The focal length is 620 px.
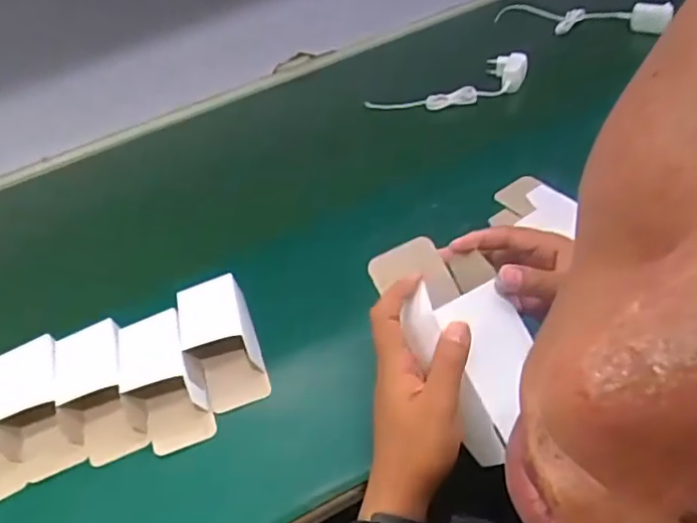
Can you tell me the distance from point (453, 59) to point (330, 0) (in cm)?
27.8

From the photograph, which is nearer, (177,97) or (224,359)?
(224,359)

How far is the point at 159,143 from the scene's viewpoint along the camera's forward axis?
1133mm

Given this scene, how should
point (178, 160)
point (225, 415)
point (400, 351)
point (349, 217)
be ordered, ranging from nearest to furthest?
1. point (400, 351)
2. point (225, 415)
3. point (349, 217)
4. point (178, 160)

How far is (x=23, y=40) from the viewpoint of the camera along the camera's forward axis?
3.395 feet

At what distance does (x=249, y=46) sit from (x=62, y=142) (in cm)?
43.3

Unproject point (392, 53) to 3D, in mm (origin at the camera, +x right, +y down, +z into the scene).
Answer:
(84, -398, 1189)

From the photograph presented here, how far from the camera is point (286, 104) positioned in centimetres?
118.2

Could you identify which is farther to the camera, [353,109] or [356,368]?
[353,109]

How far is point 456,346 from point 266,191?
2.967ft

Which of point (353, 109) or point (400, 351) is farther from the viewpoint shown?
point (353, 109)

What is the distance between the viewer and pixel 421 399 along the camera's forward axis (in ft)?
1.38

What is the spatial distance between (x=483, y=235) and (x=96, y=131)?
1038 millimetres

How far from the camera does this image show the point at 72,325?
4.954ft

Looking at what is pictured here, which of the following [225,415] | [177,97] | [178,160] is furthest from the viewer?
[177,97]

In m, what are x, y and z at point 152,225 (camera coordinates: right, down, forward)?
(-0.425, -0.077, 1.339)

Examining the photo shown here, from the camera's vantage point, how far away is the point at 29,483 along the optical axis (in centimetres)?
60.0

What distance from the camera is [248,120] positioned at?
114.5 cm

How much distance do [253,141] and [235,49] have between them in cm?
19.6

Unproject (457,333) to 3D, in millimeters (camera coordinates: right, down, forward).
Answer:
(75, 50, 428)

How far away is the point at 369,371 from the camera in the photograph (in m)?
0.65

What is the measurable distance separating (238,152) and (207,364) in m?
0.62

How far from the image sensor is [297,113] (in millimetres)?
1198
